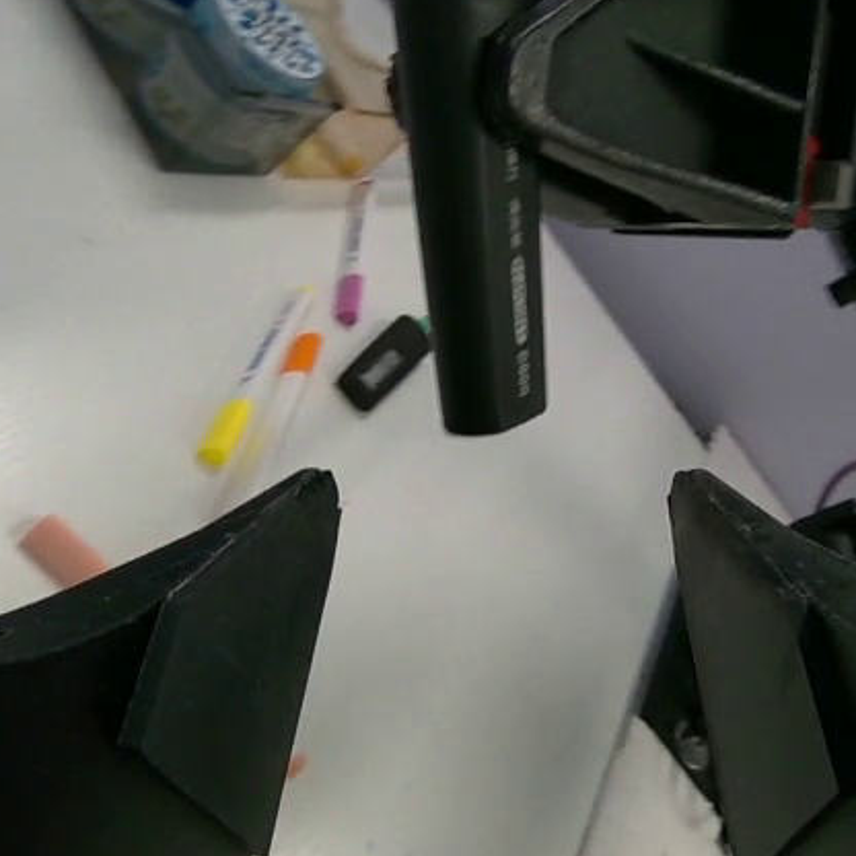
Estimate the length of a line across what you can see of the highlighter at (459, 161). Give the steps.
True size ≈ 1.9 cm
Edges: (413, 165), (530, 157)
Size in the image = √((530 − 413)² + (165 − 157)²) = 117 px
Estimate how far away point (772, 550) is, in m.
0.099
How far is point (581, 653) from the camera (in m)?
0.449
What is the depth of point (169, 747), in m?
0.082
